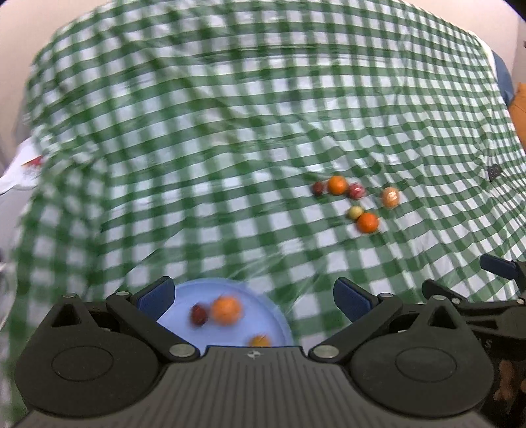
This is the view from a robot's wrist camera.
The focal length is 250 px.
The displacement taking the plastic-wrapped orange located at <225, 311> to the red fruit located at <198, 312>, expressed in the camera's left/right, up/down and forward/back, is 3.8 centimeters left, 0.9 centimeters down and 1.2 centimeters forward.
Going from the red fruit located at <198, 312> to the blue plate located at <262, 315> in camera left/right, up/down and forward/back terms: 8.3 centimeters right, 0.2 centimeters down and 0.1 centimeters forward.
